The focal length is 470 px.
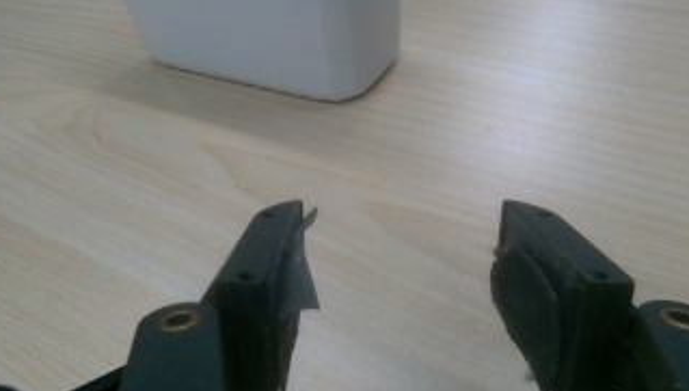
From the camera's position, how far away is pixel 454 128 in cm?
21.3

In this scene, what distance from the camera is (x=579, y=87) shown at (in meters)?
0.23

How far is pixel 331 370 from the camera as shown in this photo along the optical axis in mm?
138

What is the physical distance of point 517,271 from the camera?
0.286 ft

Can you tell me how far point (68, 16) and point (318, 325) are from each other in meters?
0.32

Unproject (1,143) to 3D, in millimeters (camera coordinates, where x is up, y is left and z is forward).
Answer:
(26, 171, 238)

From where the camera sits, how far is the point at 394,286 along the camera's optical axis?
0.514 ft

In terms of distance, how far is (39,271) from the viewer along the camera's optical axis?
177 millimetres

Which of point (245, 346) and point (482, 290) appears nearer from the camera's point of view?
point (245, 346)

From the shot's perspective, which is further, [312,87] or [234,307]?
[312,87]

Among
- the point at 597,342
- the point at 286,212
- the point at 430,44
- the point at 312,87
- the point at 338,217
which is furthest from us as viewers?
the point at 430,44

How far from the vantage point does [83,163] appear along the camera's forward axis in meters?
0.22

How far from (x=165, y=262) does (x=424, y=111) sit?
0.434 feet

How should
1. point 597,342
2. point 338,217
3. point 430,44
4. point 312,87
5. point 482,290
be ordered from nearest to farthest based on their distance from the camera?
1. point 597,342
2. point 482,290
3. point 338,217
4. point 312,87
5. point 430,44

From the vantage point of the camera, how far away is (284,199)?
0.627 feet

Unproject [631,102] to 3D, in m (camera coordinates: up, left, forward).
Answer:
(0.043, -0.134, 0.215)

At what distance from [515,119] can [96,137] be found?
0.20 metres

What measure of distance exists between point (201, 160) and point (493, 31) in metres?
0.18

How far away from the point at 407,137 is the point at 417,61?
2.60 inches

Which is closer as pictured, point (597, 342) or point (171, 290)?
point (597, 342)

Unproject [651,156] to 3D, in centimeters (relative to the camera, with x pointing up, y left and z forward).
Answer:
(1.6, -12.6, 18.9)

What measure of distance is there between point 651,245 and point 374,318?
0.10m

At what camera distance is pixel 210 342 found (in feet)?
0.21
